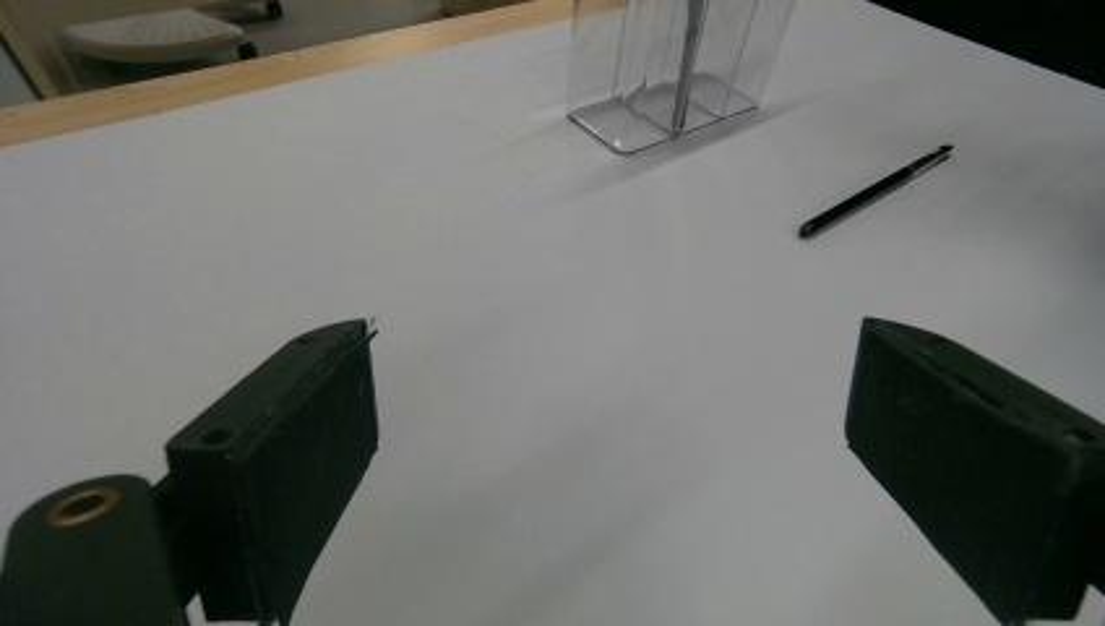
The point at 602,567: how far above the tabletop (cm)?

0.0 centimeters

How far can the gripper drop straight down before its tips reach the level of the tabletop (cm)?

9.3 centimeters

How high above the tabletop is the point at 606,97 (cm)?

2.9 centimeters

